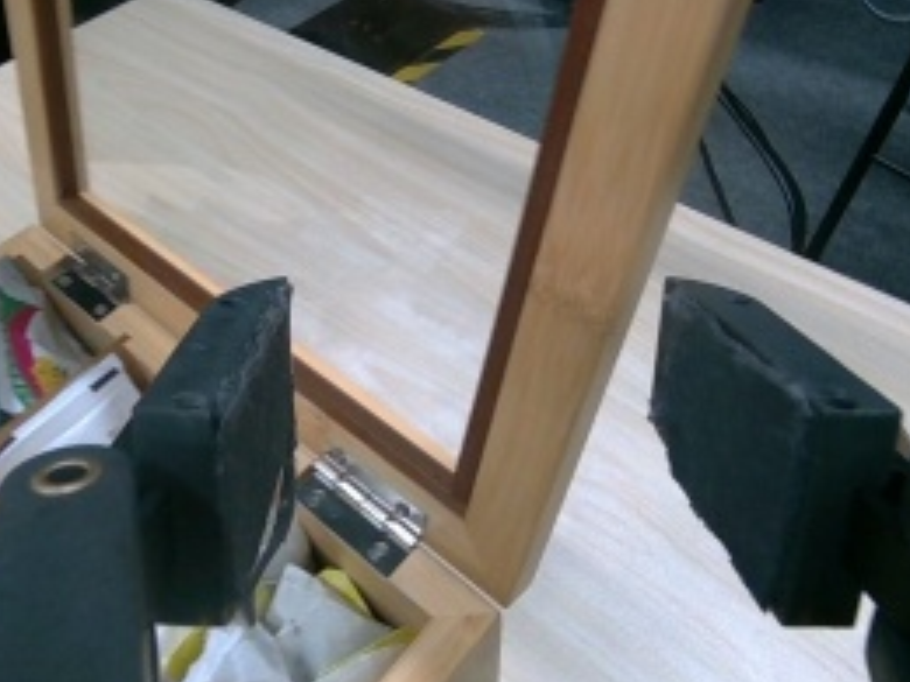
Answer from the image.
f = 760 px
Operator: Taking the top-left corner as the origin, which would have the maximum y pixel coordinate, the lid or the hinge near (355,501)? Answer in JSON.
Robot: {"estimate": "the hinge"}
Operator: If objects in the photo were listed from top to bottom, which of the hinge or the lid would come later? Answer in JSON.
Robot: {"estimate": "the hinge"}
